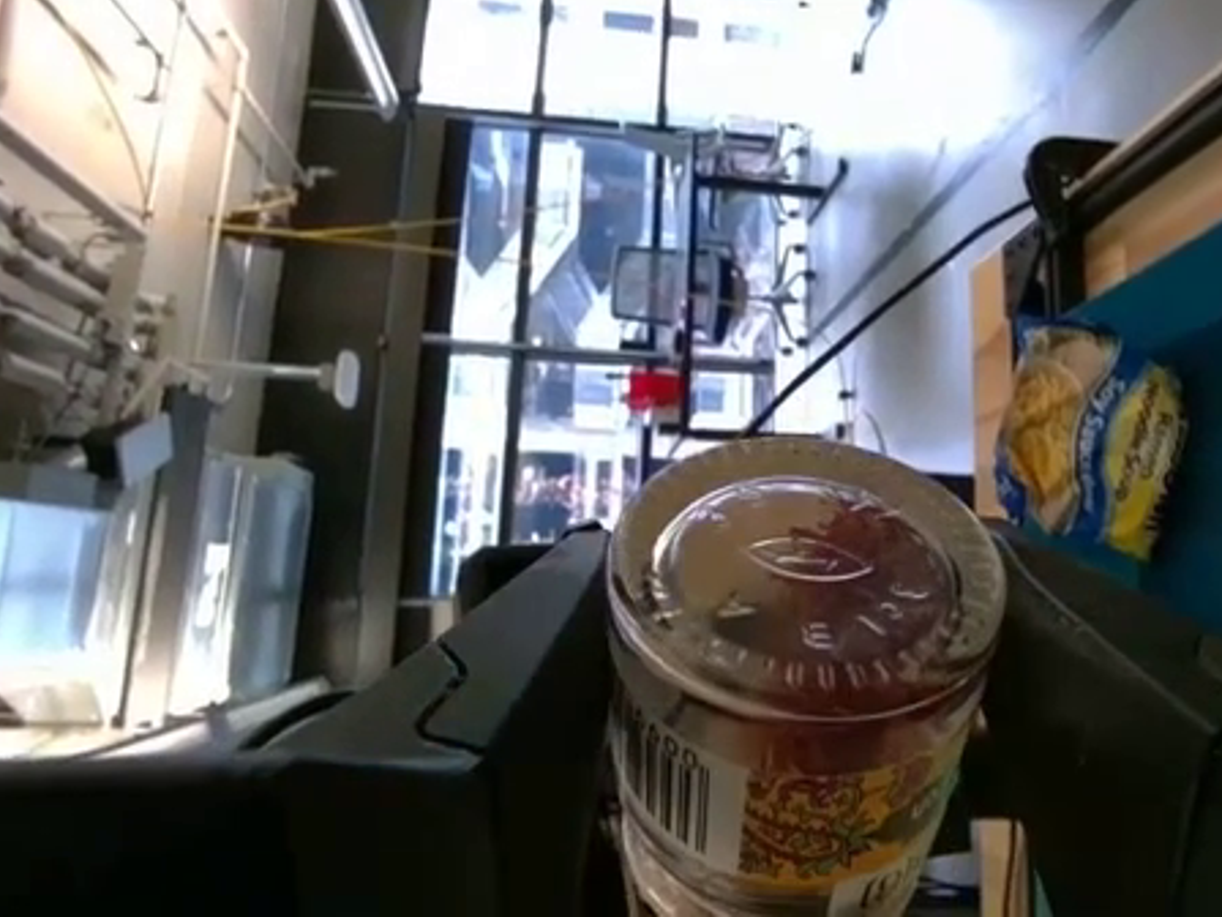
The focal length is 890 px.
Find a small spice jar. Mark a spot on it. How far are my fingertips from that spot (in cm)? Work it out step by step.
Where the fingertips would meet: pixel (809, 574), depth ≈ 10.9 cm
Small spice jar: pixel (811, 590), depth ≈ 8.8 cm
Ahead = object depth - fingertip depth = 8.8 - 10.9 = -2.1 cm
Right of the fingertips ≈ -0.2 cm
Down from the fingertips ≈ -0.2 cm
Distance = sqrt(ahead^2 + right^2 + down^2) = sqrt((-2.1)^2 + (-0.2)^2 + (-0.2)^2) = 2.1 cm
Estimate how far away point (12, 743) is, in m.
2.69
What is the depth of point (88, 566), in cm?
284.6
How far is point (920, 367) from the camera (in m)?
3.13
